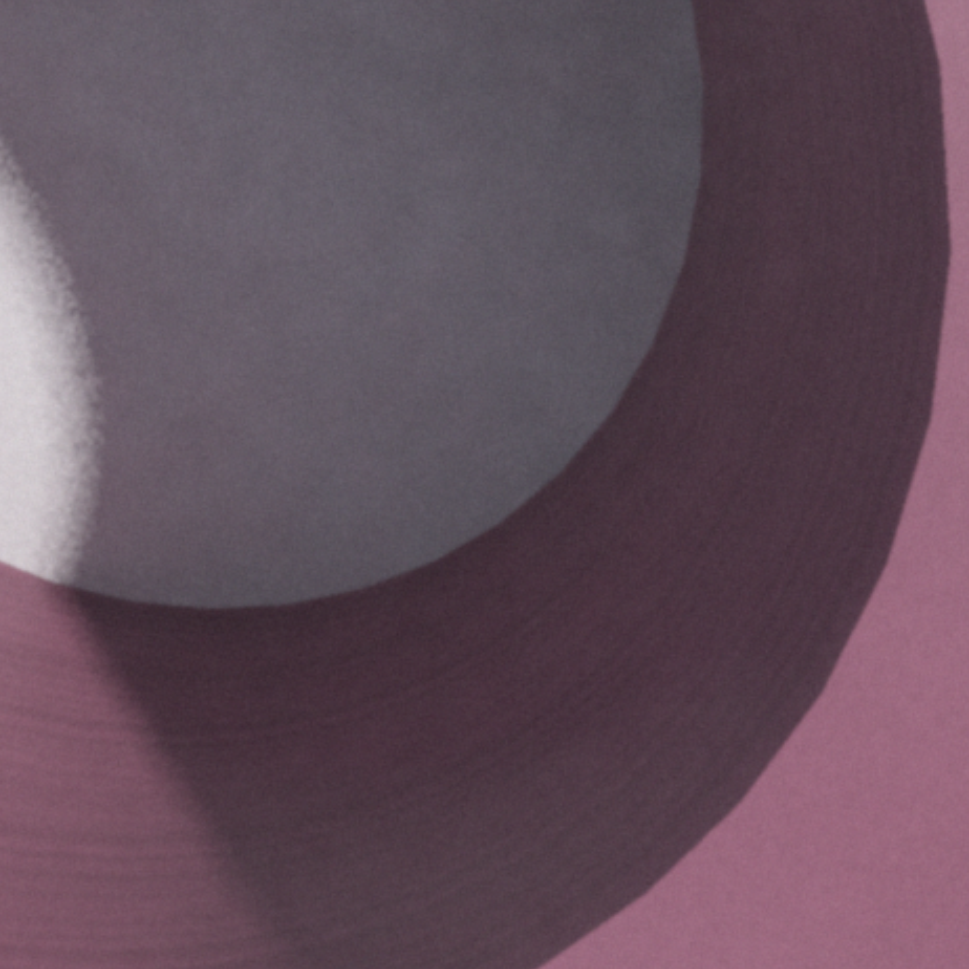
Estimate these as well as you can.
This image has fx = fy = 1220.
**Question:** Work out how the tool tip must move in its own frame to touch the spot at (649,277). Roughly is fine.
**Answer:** Shift 0 cm right, 6 cm up and 1 cm forward.

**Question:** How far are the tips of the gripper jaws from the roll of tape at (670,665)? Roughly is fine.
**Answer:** Looks like 6 cm.

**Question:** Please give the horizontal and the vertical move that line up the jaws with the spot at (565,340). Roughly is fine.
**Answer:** 1 cm left and 5 cm up, roughly.

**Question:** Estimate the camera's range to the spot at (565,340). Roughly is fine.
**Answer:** Depth: 10 cm.

